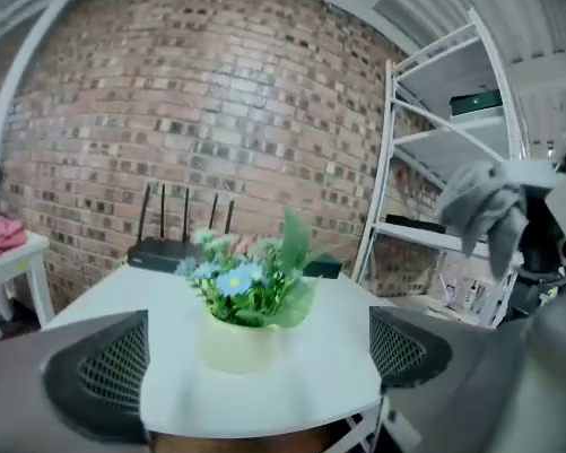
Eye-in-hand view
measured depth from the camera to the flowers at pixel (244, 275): 18.4 centimeters.
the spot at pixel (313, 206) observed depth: 75.0 centimeters.
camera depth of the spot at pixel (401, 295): 106.0 centimeters.
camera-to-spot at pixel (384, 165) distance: 76.3 centimeters.
